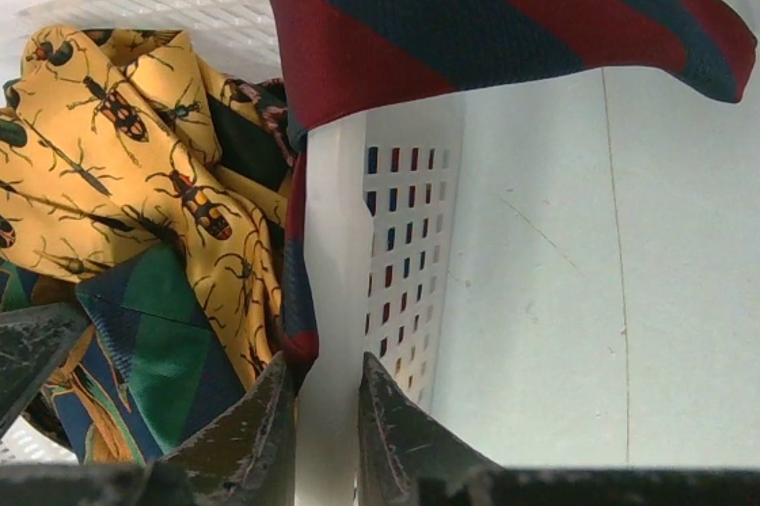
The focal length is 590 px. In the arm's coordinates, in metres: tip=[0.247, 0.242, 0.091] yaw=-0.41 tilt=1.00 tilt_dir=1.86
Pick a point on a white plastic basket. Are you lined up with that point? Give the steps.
White plastic basket: pixel (384, 149)
Going straight down, the gripper lands at: (498, 313)
Error right in the picture ≈ 0.013 m (measured in the arm's xy plane; from this camera angle, the point appears left of the landing spot)
Error up in the picture ≈ 0.054 m
Picture right, in the arm's axes = (cos(yaw), sin(yaw)) = (cos(-0.41), sin(-0.41)) = (0.917, -0.399)
Picture up, in the arm's axes = (-sin(yaw), cos(yaw)) = (0.399, 0.917)
Move = error right × picture right + error up × picture up = 0.013 × (0.917, -0.399) + 0.054 × (0.399, 0.917) = (0.033, 0.044) m
New position = tip + move = (0.247, 0.242) + (0.033, 0.044) = (0.280, 0.286) m
Distance to move = √(0.033² + 0.044²) = 0.055 m
Lined up (within 0.02 m)? 0.055 ≥ 0.02, so no
